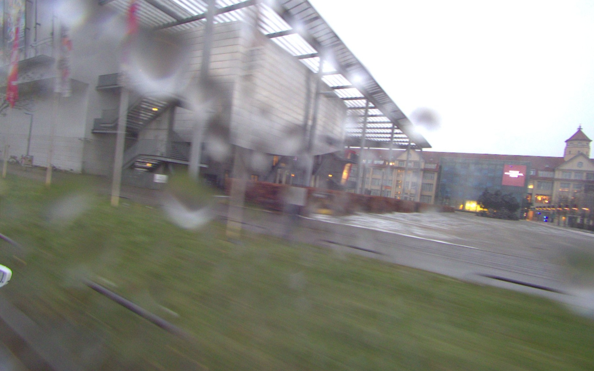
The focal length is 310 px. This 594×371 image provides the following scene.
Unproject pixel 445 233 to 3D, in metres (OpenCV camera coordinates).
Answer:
(7.23, 1.88, 15.04)

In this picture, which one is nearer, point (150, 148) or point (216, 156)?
point (150, 148)

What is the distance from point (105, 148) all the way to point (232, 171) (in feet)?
58.9

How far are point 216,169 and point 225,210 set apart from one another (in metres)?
31.5

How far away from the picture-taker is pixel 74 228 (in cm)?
614

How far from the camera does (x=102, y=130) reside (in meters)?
28.6

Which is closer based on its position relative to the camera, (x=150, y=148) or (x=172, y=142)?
(x=150, y=148)

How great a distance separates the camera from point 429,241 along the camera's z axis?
10.7 m

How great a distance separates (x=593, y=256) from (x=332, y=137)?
11900 millimetres

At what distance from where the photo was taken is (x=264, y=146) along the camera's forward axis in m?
28.6

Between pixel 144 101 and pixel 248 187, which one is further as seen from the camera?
pixel 144 101

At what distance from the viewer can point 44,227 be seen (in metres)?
5.98

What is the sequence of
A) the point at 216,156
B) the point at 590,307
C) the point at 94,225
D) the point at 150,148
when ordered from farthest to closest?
1. the point at 216,156
2. the point at 150,148
3. the point at 94,225
4. the point at 590,307

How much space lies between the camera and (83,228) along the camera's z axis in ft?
20.5

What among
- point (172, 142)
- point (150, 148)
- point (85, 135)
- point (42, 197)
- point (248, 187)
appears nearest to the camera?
point (42, 197)

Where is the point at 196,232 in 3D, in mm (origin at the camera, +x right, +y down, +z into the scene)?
(-2447, 888, 7349)

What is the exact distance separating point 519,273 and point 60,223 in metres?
10.5

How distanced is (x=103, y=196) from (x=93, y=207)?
3665 mm

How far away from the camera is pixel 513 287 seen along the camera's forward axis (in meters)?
5.48

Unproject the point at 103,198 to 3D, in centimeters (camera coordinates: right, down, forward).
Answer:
(-777, 16, 1218)

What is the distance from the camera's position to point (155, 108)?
22.6m

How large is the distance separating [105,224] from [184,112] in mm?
22820

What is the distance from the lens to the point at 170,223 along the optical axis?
8116 mm
